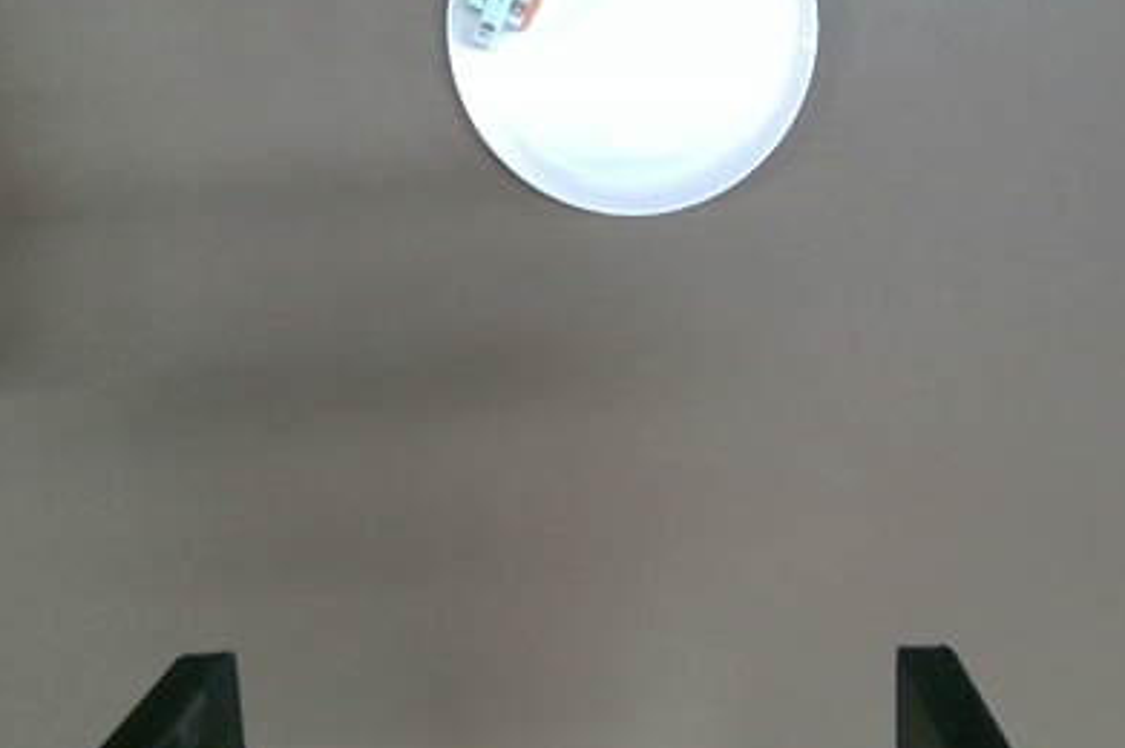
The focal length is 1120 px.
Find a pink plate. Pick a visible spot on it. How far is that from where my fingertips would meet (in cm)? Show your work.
Where the fingertips would meet: at (568, 671), depth ≈ 16.4 cm
Pink plate: at (694, 102), depth ≈ 57.5 cm
Ahead = object depth - fingertip depth = 57.5 - 16.4 = 41.1 cm
Right of the fingertips ≈ 3.8 cm
Down from the fingertips ≈ -14.4 cm
Total distance = sqrt(ahead^2 + right^2 + down^2) = sqrt(41.1^2 + 3.8^2 + (-14.4)^2) = 43.7 cm
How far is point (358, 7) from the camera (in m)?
0.565
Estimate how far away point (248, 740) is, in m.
0.653
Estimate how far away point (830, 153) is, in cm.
58.4
